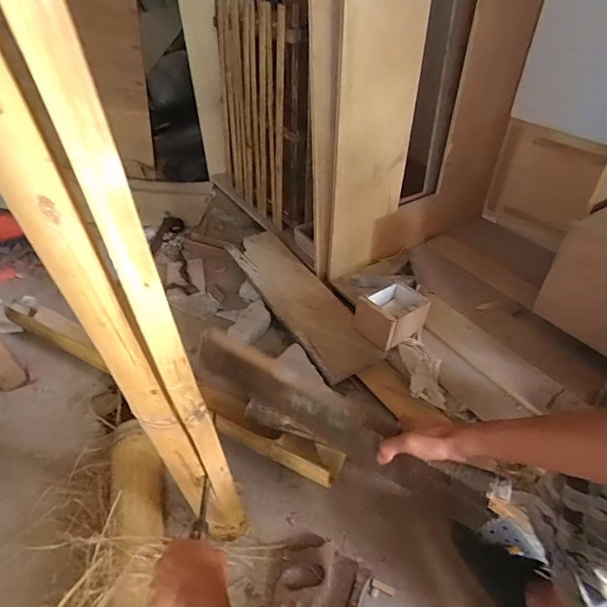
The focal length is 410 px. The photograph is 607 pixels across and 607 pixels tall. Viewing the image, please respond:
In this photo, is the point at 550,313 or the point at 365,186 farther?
the point at 365,186

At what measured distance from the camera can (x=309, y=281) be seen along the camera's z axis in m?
1.248

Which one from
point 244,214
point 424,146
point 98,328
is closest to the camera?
point 98,328

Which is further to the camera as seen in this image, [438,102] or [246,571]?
[438,102]

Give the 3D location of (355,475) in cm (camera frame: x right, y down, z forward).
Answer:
(11.5, 38.1, 90.7)

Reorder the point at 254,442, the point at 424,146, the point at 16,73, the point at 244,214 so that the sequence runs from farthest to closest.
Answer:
1. the point at 244,214
2. the point at 424,146
3. the point at 254,442
4. the point at 16,73

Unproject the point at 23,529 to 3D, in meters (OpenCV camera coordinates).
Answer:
(-0.571, 0.460, 0.835)

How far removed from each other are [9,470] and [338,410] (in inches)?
32.30

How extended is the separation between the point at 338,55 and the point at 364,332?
2.171 ft

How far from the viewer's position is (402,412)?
1.008 meters

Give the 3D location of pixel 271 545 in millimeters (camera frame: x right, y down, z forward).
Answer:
(-61, 468, 793)

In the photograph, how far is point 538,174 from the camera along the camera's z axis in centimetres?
134.0

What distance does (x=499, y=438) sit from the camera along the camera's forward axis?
496mm

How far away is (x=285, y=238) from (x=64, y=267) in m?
1.061

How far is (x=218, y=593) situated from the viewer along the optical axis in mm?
406

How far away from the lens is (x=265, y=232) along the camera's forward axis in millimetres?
1453

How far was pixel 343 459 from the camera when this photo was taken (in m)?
0.905

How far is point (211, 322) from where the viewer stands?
1262 millimetres

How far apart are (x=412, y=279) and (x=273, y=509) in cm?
74.0

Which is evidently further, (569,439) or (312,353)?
(312,353)

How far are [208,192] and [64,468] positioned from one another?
124.5 centimetres

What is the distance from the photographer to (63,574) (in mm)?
726

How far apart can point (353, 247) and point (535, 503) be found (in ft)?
2.714
